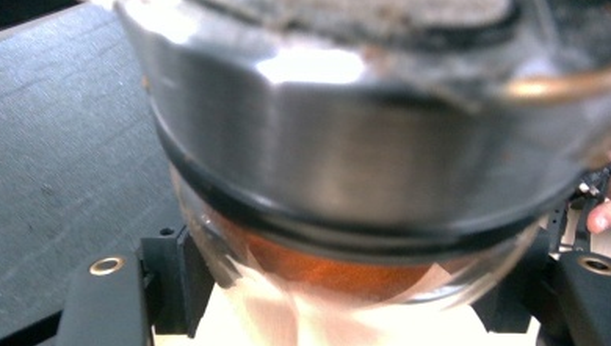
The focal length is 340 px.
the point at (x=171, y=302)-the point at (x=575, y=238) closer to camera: the point at (x=171, y=302)
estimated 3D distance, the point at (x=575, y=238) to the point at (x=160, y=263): 0.421 m
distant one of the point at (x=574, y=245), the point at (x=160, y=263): the point at (x=574, y=245)
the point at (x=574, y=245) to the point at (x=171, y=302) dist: 0.411 m
